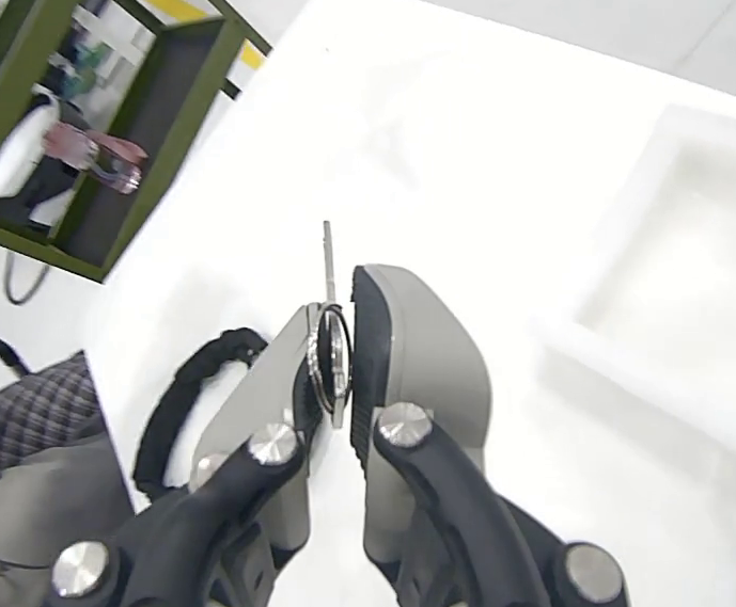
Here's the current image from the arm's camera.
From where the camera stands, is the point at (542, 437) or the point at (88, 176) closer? Going with the point at (542, 437).
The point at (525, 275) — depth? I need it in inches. Around 14.8 inches.
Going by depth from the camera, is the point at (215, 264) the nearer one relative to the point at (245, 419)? Nope
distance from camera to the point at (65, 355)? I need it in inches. I'd say 74.6 inches.
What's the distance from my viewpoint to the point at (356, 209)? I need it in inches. I'd say 19.4 inches.
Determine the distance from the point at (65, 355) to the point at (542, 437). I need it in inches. About 79.3 inches.
